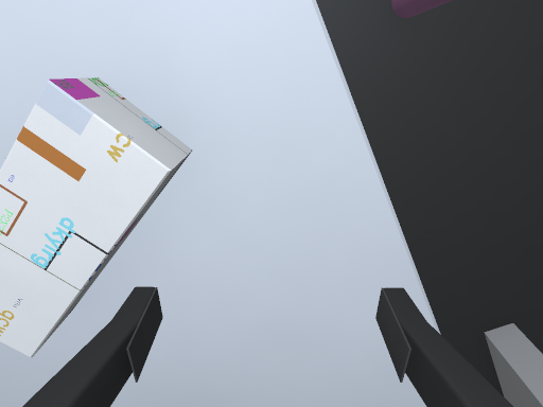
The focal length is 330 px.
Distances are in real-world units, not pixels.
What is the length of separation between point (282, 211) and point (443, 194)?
3.561ft

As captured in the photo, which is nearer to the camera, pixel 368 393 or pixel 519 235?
pixel 368 393

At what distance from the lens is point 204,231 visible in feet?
0.606

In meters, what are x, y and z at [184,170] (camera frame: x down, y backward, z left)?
(-0.018, -0.171, 0.046)

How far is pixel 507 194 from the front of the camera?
3.595 ft

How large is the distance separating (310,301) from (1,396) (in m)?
0.239

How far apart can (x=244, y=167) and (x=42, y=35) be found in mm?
109

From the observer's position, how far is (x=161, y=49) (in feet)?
0.491

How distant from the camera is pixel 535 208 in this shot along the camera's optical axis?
1.113 meters

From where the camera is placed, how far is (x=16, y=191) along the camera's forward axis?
13.6cm

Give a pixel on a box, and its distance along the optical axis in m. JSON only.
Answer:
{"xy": [73, 200], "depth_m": 0.137}

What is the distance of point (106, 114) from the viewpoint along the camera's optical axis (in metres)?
0.130

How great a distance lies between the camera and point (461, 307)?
50.21 inches

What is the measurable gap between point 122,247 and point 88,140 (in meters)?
0.081

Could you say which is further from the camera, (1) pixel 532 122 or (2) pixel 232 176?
(1) pixel 532 122

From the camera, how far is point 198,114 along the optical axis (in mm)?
161

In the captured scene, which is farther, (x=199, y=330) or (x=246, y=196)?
(x=199, y=330)

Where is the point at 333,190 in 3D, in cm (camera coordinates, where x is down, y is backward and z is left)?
(-0.7, -17.4, -3.3)
